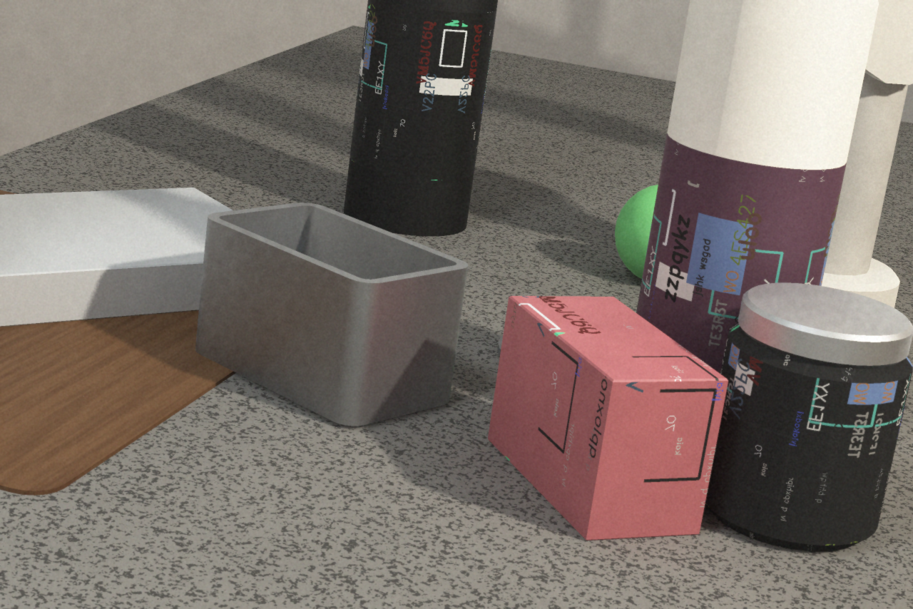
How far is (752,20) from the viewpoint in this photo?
805mm

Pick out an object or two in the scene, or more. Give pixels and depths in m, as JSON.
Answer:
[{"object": "box", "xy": [606, 416], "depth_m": 0.751}]

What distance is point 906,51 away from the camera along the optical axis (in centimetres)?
106.8

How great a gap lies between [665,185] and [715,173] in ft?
0.113

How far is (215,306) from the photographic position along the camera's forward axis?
908 millimetres

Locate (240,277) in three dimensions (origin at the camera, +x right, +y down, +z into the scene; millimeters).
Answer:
(-109, -14, 891)

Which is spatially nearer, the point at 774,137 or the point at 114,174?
the point at 774,137

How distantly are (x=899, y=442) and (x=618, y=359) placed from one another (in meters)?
0.241

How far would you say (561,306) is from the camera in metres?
0.838

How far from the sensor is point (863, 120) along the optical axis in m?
1.090

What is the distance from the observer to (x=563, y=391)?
78.9 cm

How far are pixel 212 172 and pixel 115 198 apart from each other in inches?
8.86

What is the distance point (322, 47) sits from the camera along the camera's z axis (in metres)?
1.874

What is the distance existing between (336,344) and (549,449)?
0.394 ft

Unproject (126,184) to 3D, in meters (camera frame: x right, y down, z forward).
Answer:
(-0.232, -0.084, 1.236)

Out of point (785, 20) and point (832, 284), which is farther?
point (832, 284)

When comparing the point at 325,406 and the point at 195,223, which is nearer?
the point at 325,406

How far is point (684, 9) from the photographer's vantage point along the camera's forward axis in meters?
4.717
